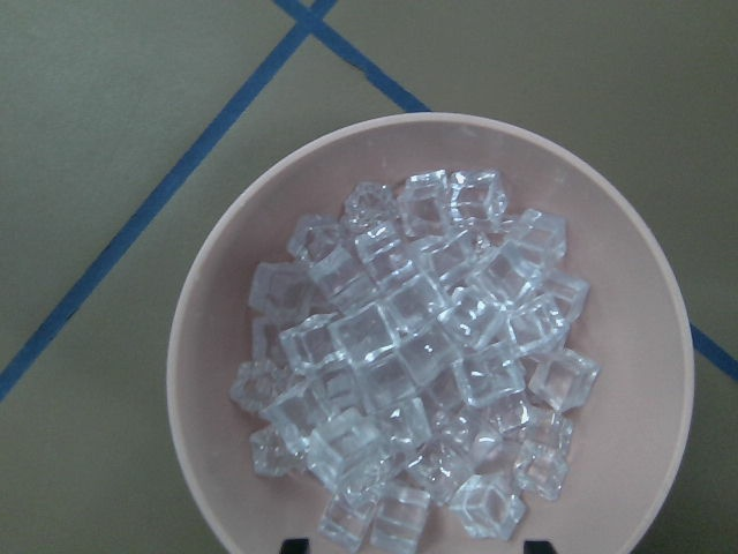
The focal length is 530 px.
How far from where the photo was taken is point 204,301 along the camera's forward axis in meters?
0.213

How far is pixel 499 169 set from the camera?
0.775 feet

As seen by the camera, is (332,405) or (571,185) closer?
(571,185)

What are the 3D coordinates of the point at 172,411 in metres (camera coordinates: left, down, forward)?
(0.074, 0.051, 0.200)

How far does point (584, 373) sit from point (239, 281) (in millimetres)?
165

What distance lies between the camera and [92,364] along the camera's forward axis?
297mm

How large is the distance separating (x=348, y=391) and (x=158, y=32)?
9.06 inches

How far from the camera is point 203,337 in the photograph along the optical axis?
8.64 inches

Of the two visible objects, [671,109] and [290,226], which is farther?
[671,109]

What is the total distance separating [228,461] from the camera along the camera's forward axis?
0.225 m

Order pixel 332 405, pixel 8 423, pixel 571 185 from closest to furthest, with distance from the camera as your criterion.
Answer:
pixel 571 185, pixel 332 405, pixel 8 423

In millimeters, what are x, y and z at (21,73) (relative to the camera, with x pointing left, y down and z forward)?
(199, -115, 302)

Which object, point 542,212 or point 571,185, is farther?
point 542,212

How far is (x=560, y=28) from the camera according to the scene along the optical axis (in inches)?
12.16

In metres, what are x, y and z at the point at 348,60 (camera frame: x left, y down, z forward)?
(0.012, -0.123, 0.306)

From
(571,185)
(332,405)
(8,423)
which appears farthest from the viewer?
(8,423)

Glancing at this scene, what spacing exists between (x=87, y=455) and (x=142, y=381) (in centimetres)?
5.1

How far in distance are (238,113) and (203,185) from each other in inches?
1.78

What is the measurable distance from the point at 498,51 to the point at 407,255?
145mm

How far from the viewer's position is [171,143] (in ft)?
0.991

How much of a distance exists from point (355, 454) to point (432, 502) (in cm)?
4.3

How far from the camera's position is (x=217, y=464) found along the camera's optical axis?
0.216 metres

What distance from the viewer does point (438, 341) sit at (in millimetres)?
242
